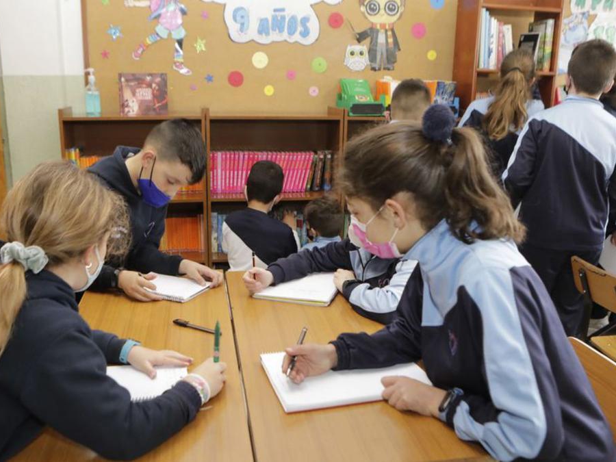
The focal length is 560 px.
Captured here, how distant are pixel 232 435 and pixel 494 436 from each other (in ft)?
1.69

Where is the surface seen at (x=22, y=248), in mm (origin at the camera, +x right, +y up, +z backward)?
(-537, -32, -1037)

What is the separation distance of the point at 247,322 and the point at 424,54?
2.90 m

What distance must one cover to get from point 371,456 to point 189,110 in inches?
118

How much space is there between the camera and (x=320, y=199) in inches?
115

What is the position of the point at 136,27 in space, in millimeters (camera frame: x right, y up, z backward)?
(-1081, 1286, -3489)

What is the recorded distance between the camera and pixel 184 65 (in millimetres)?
3613

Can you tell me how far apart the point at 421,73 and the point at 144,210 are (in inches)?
99.6

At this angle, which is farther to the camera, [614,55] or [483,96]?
[483,96]

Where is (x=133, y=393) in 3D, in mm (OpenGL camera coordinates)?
(-390, -365, -1239)

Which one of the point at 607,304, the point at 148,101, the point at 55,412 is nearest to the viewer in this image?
the point at 55,412

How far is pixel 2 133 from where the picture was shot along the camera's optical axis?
11.2ft

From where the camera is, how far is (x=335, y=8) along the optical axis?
3.75 meters

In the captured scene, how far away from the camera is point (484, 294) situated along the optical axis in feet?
3.48

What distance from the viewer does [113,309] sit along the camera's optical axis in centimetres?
177

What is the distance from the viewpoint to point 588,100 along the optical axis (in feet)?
8.81

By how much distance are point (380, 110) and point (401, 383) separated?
2.67 metres

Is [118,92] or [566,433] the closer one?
[566,433]

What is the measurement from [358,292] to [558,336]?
75 cm

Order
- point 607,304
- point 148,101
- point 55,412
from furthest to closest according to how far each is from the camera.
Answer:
1. point 148,101
2. point 607,304
3. point 55,412

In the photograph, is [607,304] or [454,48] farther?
[454,48]

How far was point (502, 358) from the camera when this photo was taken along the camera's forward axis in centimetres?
102

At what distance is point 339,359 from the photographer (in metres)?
1.37
